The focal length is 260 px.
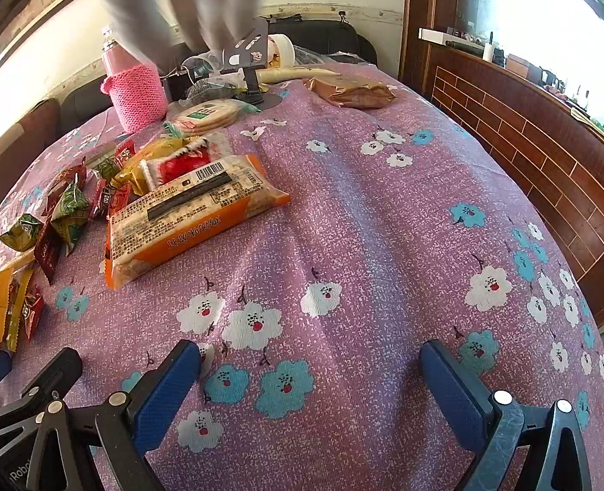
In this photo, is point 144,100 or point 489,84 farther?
point 489,84

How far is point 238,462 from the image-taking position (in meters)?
0.074

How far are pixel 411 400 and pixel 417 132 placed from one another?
0.215 metres

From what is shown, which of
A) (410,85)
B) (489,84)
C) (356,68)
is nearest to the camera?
(356,68)

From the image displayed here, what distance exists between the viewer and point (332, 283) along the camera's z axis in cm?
12.2

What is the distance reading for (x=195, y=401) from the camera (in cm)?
9.2

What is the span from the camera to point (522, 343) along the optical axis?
0.279 feet

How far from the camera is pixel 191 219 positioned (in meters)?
0.140

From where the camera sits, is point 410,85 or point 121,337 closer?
point 121,337

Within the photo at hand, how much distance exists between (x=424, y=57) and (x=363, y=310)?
1.375 metres

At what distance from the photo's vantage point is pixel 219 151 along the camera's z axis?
0.628 ft

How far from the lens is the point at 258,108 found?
28.1 centimetres

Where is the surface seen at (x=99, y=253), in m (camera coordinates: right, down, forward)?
(-0.154, 0.002, 0.156)

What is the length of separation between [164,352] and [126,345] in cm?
2.6

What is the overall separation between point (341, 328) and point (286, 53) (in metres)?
0.456

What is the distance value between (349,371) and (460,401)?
4.6 cm

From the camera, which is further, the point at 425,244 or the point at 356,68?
the point at 356,68

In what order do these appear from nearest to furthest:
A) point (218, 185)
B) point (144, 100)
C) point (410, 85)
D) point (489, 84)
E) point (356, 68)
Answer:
point (218, 185), point (144, 100), point (356, 68), point (489, 84), point (410, 85)

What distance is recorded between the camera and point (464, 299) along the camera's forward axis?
108 mm

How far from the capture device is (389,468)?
0.067 m

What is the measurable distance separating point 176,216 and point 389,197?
0.429ft

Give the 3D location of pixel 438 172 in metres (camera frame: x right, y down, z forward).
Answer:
(0.098, -0.055, 0.168)

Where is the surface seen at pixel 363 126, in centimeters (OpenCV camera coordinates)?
(5.7, -11.3, 22.6)
